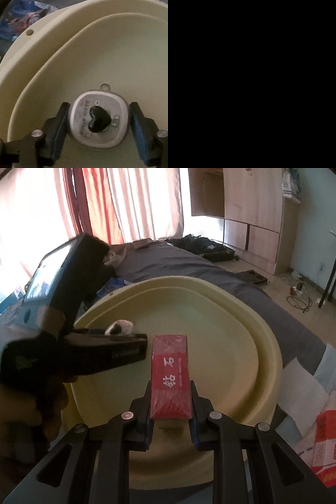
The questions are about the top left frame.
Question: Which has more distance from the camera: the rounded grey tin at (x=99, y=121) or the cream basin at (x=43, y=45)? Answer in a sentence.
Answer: The cream basin is further.

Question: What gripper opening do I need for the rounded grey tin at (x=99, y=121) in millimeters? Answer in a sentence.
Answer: It measures about 40mm.

